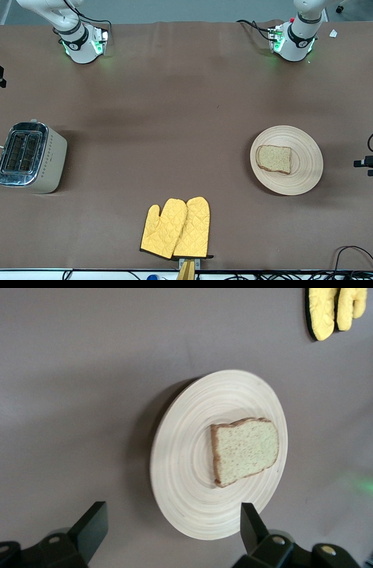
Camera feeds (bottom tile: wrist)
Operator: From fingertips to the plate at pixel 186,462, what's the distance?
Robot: ~21.8 cm
